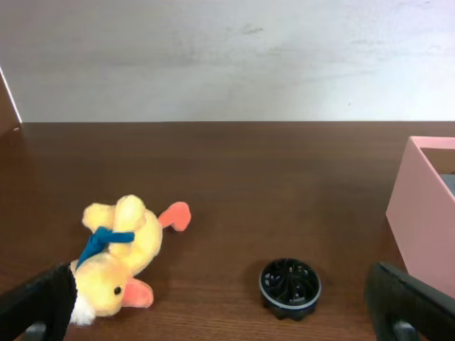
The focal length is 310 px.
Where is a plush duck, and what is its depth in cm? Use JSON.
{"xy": [124, 242], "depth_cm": 26.1}
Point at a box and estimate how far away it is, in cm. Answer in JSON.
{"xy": [451, 257], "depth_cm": 22.1}
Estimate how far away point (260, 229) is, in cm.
35.5
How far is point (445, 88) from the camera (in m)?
0.54
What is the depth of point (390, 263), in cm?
30.4
